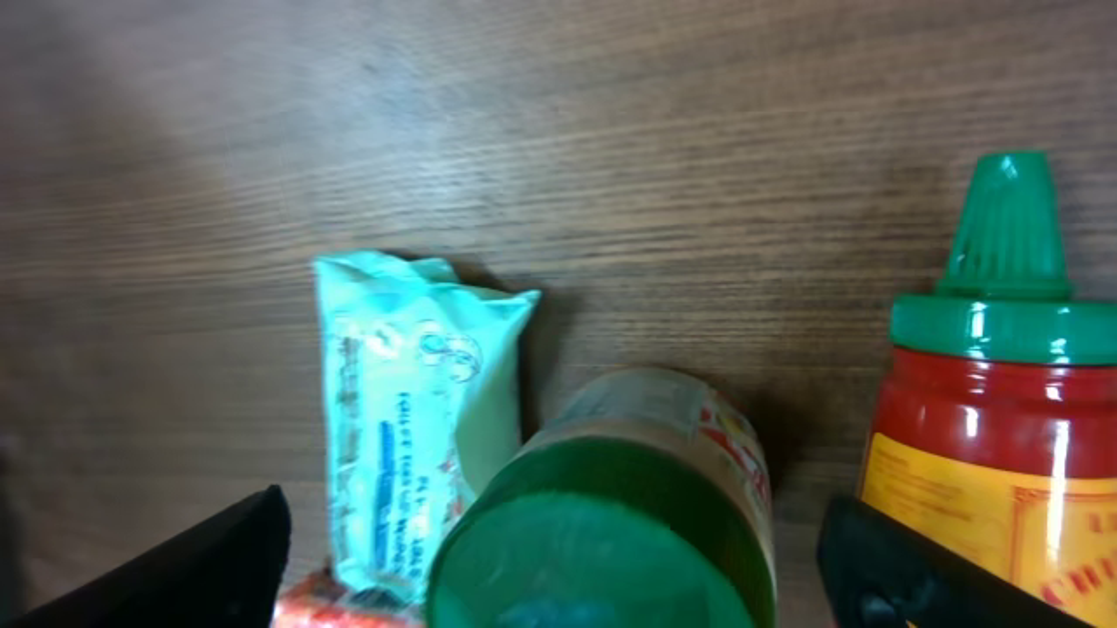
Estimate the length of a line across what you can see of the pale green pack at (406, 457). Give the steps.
True size ≈ 11.1 cm
Edge pixels: (391, 592), (429, 259)
Size in pixels = √((429 - 391)² + (592 - 259)²) = 335 px
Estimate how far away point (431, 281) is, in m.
0.169
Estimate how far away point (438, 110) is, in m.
0.185
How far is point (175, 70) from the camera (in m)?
0.220
